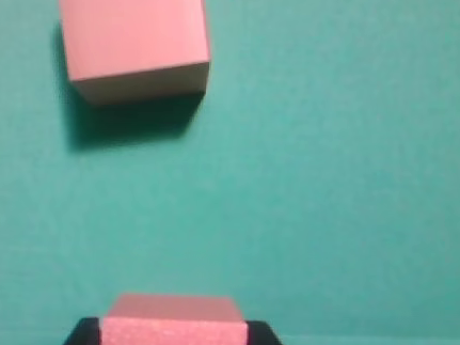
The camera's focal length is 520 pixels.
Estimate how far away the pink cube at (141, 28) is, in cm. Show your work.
Physical span ≈ 2.9 cm
Endpoints: (64, 38), (205, 21)
Apparent span = sqrt((205 - 64)^2 + (38 - 21)^2) = 142 px
Depth = focal length * physical span / apparent span = 520 * 2.9 / 142 = 10.6 cm
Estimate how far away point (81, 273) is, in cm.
13.7
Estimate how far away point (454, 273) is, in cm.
14.1
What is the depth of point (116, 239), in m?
0.137
